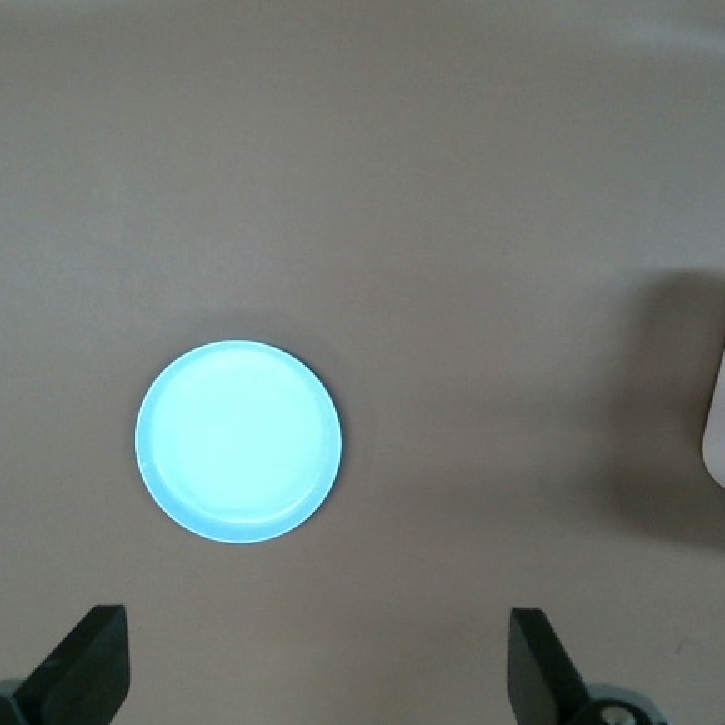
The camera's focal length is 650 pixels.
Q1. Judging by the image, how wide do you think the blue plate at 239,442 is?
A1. roughly 187 millimetres

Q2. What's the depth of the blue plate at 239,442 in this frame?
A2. 598 millimetres from the camera.

